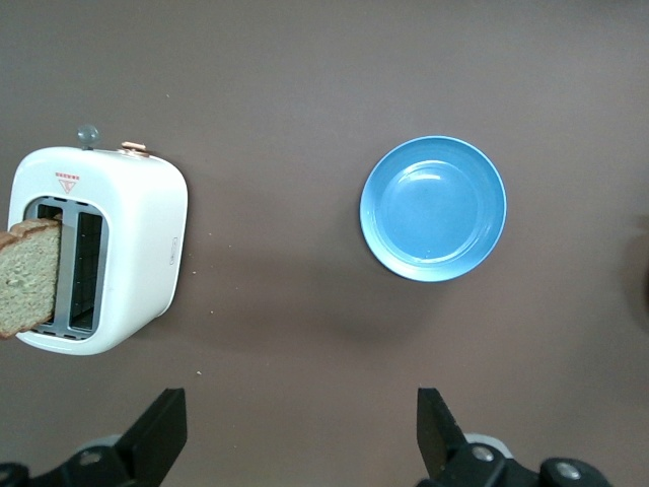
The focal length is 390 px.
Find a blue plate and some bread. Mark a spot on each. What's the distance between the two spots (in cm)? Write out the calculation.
Blue plate: at (433, 200), depth ≈ 54.7 cm
Bread: at (30, 248), depth ≈ 37.3 cm
Difference across the image ≈ 43.7 cm
Depth difference = 54.7 - 37.3 = 17.4 cm
Total distance = √(difference across the image² + depth difference²) = √(43.7² + 17.4²) = 47.0 cm
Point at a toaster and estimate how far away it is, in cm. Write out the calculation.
Location: (118, 200)
Edges: (95, 150), (105, 350)
Apparent size = √((105 - 95)² + (350 - 150)²) = 200 px
Real size ≈ 21.5 cm
Depth = focal length × real size / apparent size = 390 × 21.5 / 200 = 41.9 cm
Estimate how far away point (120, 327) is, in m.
0.429
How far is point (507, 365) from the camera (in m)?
0.596
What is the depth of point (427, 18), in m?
0.516
